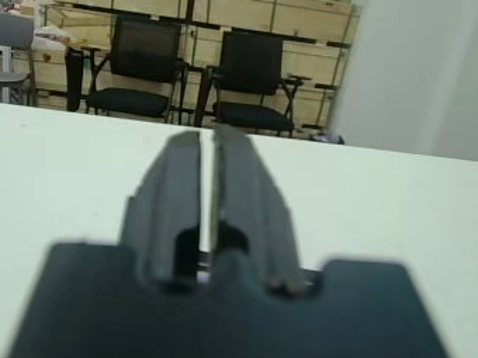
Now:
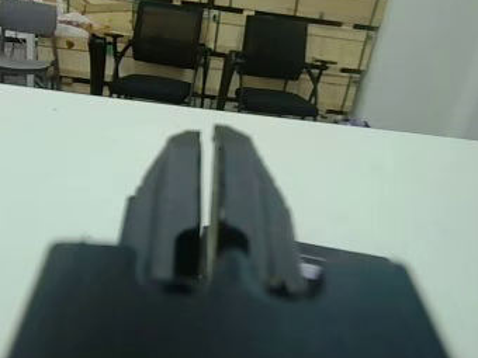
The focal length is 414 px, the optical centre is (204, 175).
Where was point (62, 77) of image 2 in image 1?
[38, 90]
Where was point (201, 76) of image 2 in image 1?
[179, 90]
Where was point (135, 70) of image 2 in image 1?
[112, 84]
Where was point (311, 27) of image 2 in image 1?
[286, 44]
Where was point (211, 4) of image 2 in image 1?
[189, 20]
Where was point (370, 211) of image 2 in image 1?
[331, 228]
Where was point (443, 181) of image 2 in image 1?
[403, 198]
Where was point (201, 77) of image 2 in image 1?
[179, 92]
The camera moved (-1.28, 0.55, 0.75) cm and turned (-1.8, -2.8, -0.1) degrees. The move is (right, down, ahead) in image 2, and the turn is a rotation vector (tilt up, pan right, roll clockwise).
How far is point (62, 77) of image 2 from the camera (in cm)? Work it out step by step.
Match in image 1: (38, 90)
Lens distortion: small
With the camera's turn undone = (38, 90) rotated by (1.8, 2.8, 0.1) degrees = (60, 78)
Disparity in x = 60 - 62 = -2 px, too small to triangulate
Depth ≈ 278.3 cm
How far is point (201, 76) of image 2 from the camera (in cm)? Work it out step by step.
Match in image 1: (179, 90)
Lens distortion: small
With the camera's turn undone = (179, 90) rotated by (1.8, 2.8, 0.1) degrees = (199, 76)
Disparity in x = 199 - 201 = -2 px, too small to triangulate
Depth ≈ 292.9 cm
